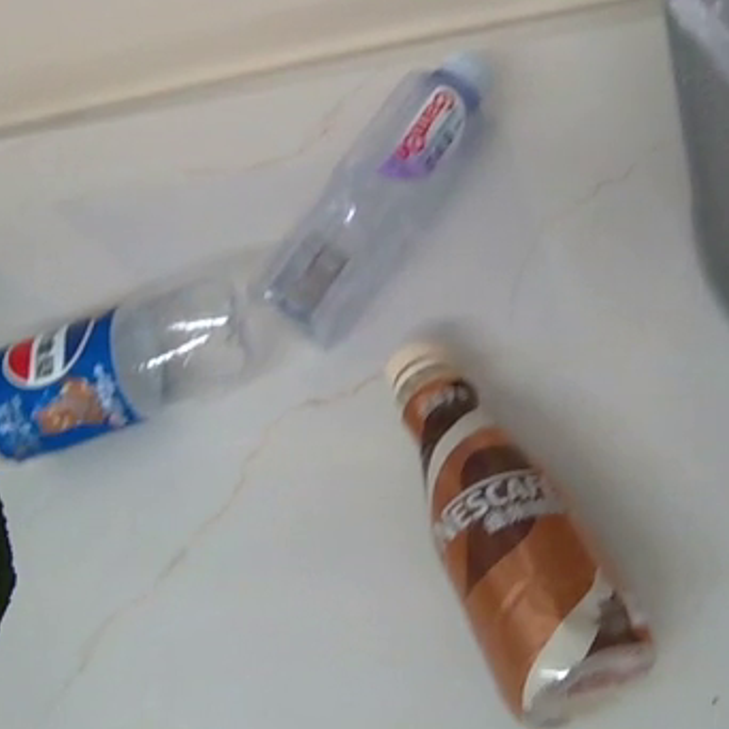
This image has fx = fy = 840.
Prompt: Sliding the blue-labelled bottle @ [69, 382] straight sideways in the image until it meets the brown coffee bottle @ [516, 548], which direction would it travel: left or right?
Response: right

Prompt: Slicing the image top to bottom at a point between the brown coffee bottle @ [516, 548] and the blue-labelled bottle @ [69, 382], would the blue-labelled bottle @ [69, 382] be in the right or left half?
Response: left

